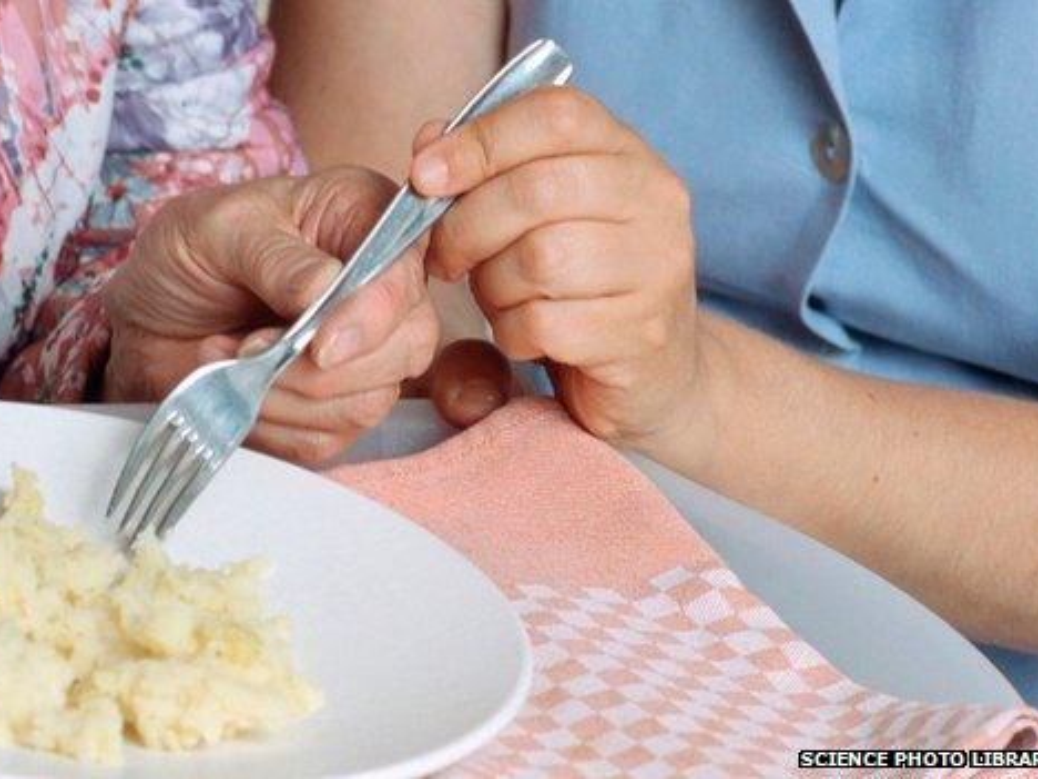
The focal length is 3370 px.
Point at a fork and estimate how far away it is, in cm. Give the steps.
Position in the image: (249, 378)
Edges: (116, 538), (555, 45)
Size in pixels = √((555 - 116)² + (538 - 45)²) = 660 px
True size ≈ 18.6 cm
Distance = focal length · true size / size in pixels = 3370 · 18.6 / 660 = 95.0 cm
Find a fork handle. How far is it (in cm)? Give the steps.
Position in the image: (413, 205)
Edges: (276, 373), (551, 41)
Size in pixels = √((551 - 276)² + (373 - 41)²) = 431 px
True size ≈ 12.7 cm
Distance = focal length · true size / size in pixels = 3370 · 12.7 / 431 = 99.3 cm
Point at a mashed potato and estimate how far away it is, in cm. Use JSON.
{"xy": [45, 629], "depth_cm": 80.2}
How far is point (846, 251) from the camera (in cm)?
120.1
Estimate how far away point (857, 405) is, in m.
1.107
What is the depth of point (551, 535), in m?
0.973
